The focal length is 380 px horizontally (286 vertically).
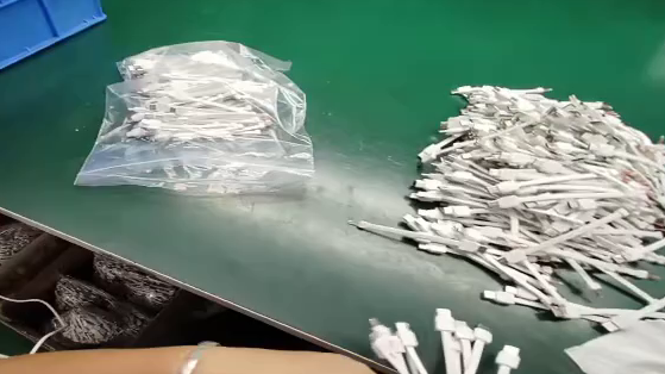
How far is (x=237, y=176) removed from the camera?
36.3 cm

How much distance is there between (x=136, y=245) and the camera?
978 mm

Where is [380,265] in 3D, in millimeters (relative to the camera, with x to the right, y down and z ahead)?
(148, 328, 1236)

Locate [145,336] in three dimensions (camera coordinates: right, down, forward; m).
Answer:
(-0.386, 0.415, 0.676)

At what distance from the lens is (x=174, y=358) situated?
0.179 meters

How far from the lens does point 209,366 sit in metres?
0.174

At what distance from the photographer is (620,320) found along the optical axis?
0.321 meters

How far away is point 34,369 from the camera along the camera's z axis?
0.159 meters

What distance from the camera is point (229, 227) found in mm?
1063

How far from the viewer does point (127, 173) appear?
0.338m

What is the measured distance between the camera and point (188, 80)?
44.8 centimetres

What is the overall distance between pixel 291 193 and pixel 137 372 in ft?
0.830

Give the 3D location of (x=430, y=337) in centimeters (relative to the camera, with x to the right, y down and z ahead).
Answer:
(39.0, 79.3, 153.2)
